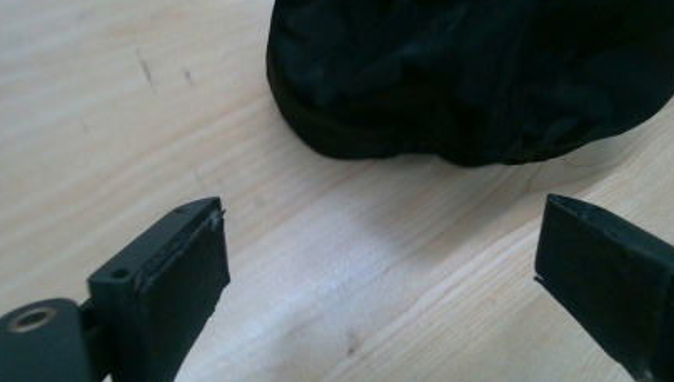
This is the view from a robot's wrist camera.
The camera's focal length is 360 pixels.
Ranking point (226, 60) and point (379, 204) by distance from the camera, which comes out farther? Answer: Point (226, 60)
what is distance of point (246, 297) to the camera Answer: ~16.2 cm
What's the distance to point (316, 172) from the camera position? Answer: ~19.1 cm
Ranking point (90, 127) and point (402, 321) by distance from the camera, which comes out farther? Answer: Point (90, 127)
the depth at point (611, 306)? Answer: ~7.2 cm
